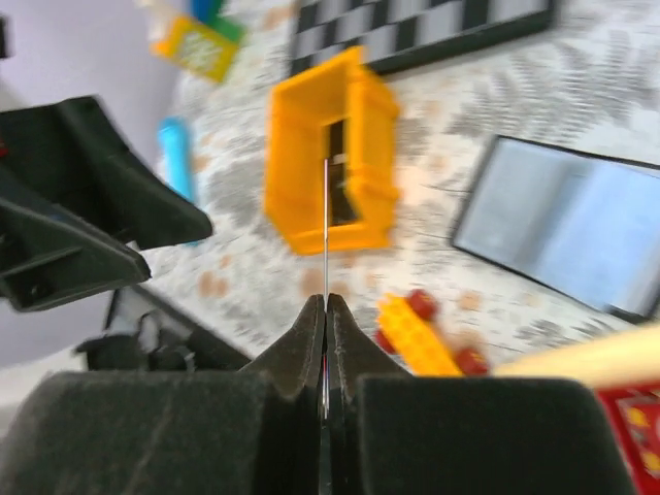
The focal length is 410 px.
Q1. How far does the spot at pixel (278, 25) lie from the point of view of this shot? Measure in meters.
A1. 0.577 m.

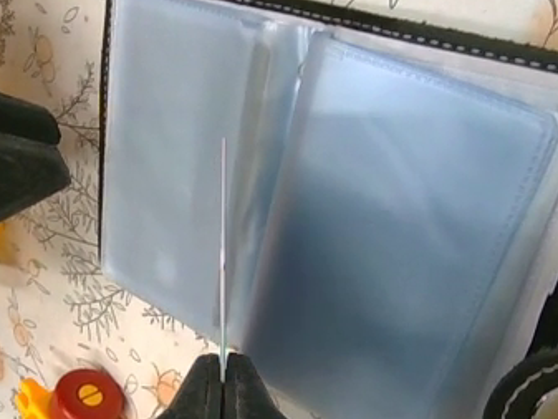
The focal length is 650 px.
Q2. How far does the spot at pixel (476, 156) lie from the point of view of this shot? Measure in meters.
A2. 0.137 m.

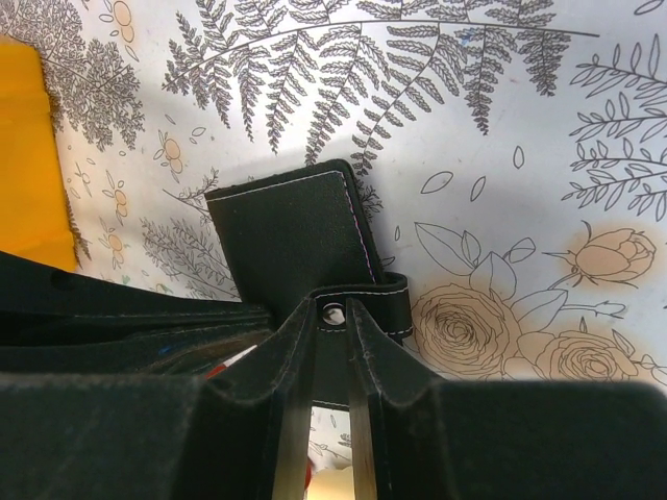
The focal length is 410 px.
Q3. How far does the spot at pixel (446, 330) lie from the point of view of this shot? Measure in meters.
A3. 0.156 m.

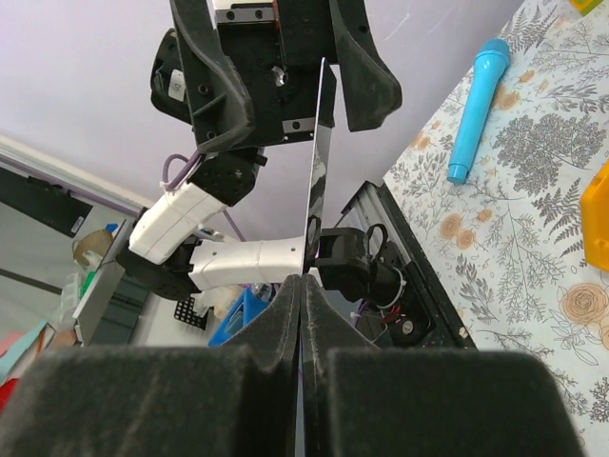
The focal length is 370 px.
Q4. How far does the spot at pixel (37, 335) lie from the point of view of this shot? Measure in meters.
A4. 2.377 m.

